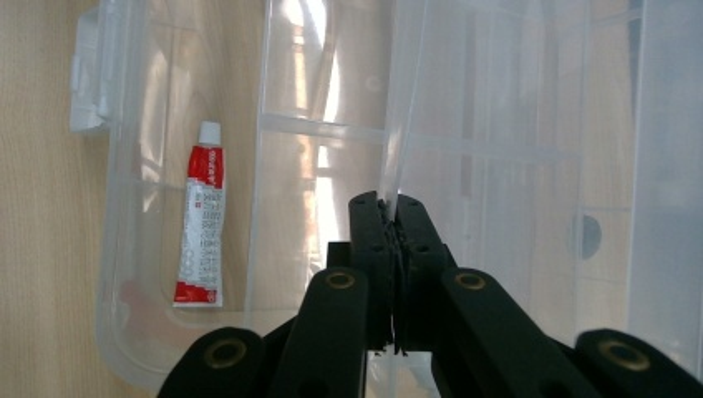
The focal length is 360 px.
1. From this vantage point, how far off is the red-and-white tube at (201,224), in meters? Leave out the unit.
0.258
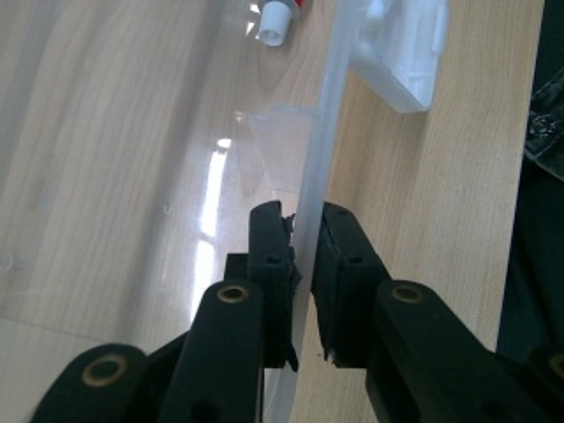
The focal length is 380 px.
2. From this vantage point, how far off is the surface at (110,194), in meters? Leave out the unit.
0.194
